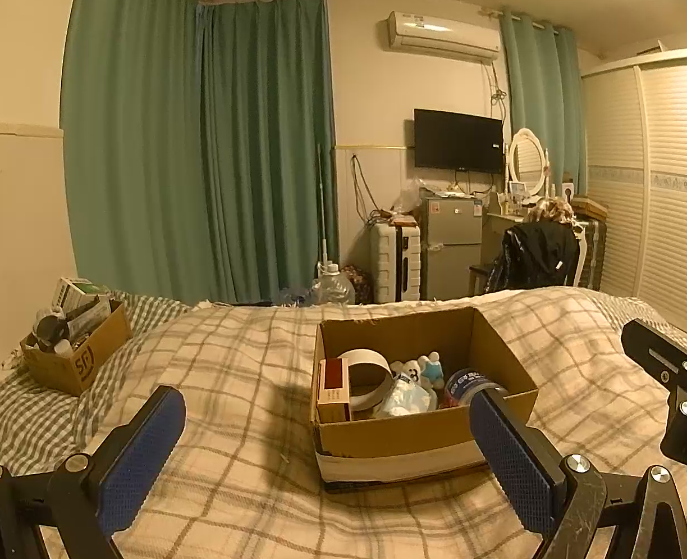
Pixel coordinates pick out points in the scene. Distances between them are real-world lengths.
From the spot at pixel x=123, y=117 to the spot at pixel x=376, y=367 it is 138 centimetres.
The spot at pixel x=521, y=74 has a depth from the camera of 223 centimetres.
The spot at pixel x=451, y=544 has a depth from the camera of 23 centimetres.
In this image, the spot at pixel x=123, y=117 is behind the spot at pixel x=376, y=367 by roughly 67 centimetres.
The spot at pixel x=330, y=182 sits 240 centimetres from the camera.
